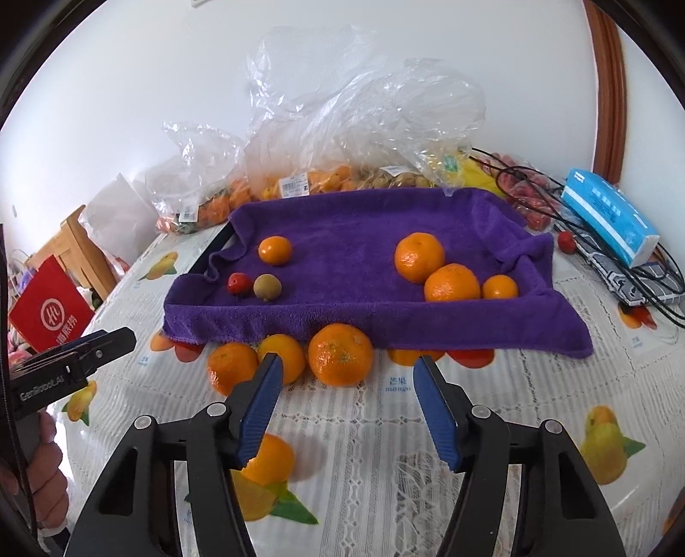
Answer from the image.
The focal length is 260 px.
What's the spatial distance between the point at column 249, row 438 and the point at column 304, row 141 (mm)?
356 millimeters

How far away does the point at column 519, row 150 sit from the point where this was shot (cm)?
38.7 centimeters

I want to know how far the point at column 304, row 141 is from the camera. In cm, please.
31.6 centimeters

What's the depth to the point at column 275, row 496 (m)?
0.116 meters

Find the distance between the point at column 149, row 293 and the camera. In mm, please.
286 millimeters

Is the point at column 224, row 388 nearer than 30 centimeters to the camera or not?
Yes

